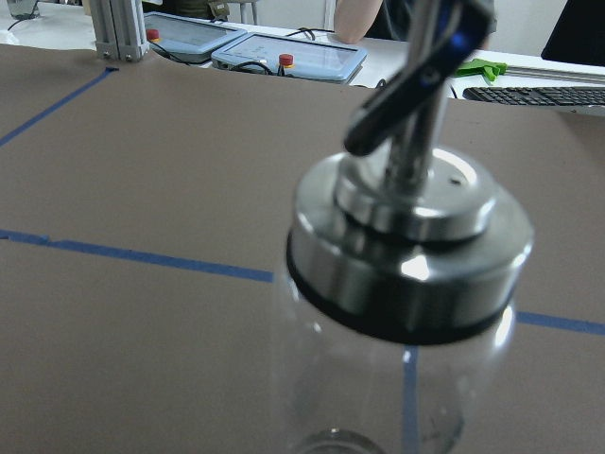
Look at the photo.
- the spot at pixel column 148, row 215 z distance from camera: 35.2 centimeters
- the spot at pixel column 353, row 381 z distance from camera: 21.4 centimeters
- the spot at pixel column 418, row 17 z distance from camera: 11.8 centimeters
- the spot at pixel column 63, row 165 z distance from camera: 40.0 centimeters
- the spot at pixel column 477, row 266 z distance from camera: 14.3 centimeters
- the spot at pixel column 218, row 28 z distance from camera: 108.1 centimeters
